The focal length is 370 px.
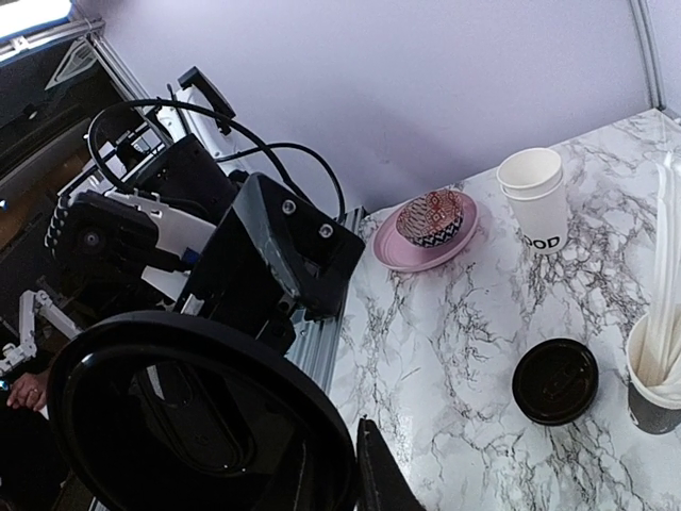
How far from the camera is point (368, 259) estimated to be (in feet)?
2.23

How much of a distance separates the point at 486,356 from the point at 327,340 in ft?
0.86

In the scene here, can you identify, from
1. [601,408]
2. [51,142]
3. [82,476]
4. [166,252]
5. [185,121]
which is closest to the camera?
[82,476]

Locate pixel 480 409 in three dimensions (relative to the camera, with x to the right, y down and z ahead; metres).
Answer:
(0.163, 0.171, 0.355)

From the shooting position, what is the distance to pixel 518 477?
27.6cm

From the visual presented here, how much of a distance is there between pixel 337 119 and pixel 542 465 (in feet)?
2.22

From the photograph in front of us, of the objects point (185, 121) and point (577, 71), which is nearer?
point (185, 121)

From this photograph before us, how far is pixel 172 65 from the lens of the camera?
67.2cm

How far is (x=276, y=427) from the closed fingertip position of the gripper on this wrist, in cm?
1.7

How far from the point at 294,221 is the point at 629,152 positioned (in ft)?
2.08

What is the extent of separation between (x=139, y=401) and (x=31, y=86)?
11.353 ft

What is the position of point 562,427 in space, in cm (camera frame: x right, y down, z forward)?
(22.9, 17.3, 28.6)

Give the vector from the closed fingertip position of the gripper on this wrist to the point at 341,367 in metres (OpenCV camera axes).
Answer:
(0.012, 0.115, 0.425)

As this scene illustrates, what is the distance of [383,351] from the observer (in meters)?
0.50

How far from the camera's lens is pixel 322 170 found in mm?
804

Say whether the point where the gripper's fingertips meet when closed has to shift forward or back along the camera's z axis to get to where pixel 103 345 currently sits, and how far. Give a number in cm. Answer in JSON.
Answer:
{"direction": "back", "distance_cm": 2.0}

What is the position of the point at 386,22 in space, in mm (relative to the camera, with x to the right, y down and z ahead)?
(100, -417, 572)

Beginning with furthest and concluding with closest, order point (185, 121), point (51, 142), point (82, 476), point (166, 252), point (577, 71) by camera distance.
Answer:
1. point (51, 142)
2. point (577, 71)
3. point (185, 121)
4. point (166, 252)
5. point (82, 476)

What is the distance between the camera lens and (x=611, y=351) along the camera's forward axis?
12.04 inches

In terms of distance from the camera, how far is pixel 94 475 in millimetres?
82

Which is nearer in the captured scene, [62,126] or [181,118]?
[181,118]

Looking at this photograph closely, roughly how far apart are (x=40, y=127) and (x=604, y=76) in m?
3.40

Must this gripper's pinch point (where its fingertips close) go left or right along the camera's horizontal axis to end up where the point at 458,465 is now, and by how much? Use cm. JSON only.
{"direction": "right", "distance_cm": 13.0}

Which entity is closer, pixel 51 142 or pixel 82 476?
pixel 82 476

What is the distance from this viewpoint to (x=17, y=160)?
6.502 ft

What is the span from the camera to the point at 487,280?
0.48 meters

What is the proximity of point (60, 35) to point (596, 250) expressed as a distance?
1.01 m
